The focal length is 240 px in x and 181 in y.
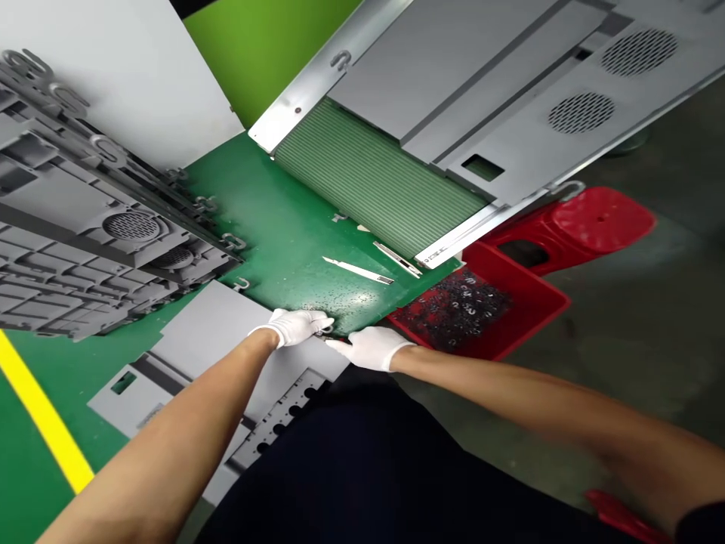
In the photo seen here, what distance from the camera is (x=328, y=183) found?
0.48 meters

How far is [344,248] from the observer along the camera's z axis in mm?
545

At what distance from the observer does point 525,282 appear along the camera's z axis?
4.168ft

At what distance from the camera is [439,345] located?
128.3cm

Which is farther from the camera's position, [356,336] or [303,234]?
[303,234]

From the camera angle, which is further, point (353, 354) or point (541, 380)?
point (353, 354)

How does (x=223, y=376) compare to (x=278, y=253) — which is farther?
(x=278, y=253)

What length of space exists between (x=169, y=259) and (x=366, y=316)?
41.8 cm

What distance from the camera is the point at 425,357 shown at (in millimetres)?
369

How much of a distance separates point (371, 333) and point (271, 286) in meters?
0.26

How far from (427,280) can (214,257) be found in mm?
451

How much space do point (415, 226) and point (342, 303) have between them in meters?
0.25

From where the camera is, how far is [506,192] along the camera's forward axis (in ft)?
1.21

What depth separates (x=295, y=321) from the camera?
15.37 inches

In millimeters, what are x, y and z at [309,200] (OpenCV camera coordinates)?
(-133, -235, 588)

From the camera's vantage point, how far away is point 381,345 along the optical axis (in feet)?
1.30

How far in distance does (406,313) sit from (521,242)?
29.86 inches

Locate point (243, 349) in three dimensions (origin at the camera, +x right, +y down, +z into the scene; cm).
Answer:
(-15.9, 13.8, 30.3)

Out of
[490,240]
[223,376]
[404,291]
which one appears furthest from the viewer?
[490,240]

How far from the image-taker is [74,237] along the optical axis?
0.30 m

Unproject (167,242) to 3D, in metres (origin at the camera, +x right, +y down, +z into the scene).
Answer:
(-0.332, -0.066, 0.370)

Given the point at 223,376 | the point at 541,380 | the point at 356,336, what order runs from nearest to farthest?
the point at 223,376 → the point at 541,380 → the point at 356,336

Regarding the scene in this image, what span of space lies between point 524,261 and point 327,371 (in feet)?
4.55
